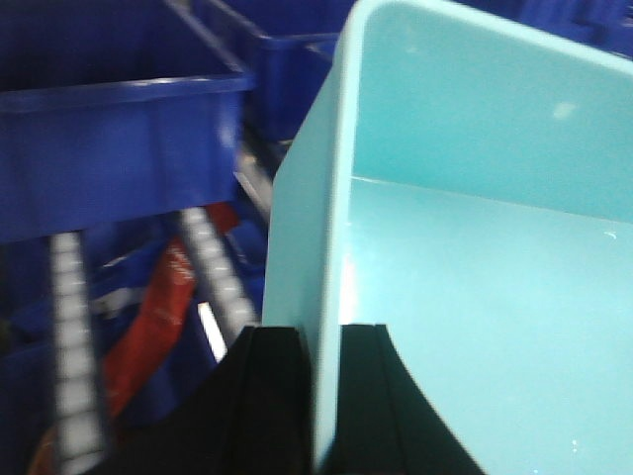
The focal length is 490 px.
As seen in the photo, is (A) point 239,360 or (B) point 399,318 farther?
(B) point 399,318

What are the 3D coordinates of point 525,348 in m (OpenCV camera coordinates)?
(0.092, 0.055, 0.205)

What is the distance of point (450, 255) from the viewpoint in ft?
0.68

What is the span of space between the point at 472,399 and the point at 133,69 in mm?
819

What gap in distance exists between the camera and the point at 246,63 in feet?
2.53

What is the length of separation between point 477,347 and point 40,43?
0.81 meters

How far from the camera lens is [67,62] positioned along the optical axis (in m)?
0.80

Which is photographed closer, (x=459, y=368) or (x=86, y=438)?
(x=459, y=368)

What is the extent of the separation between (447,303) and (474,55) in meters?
0.10

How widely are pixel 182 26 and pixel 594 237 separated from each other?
2.014ft

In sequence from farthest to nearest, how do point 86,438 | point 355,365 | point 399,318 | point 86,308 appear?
1. point 86,308
2. point 86,438
3. point 399,318
4. point 355,365

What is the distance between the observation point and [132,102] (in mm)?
492

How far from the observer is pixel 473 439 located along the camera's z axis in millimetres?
180

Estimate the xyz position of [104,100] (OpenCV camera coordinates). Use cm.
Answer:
(-19.4, -11.2, 47.6)

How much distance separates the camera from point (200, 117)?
1.797 ft

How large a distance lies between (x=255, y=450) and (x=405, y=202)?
15.1 cm

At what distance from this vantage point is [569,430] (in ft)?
0.64

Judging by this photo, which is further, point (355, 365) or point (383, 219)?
point (383, 219)

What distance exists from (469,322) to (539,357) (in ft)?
0.12

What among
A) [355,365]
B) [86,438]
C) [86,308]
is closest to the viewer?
[355,365]

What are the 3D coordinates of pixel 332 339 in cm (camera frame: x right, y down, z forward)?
(0.6, 2.4, 9.6)

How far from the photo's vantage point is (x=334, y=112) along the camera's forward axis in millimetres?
120

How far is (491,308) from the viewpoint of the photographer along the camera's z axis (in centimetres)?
20.5
